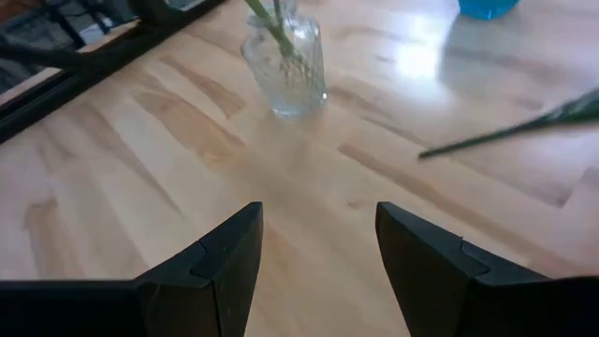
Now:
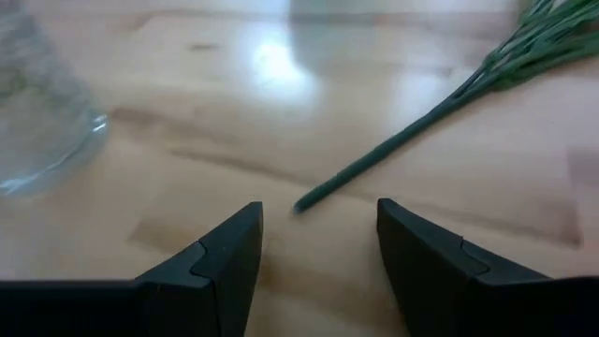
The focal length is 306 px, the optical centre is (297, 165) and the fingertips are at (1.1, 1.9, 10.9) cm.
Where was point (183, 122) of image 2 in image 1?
[368, 102]
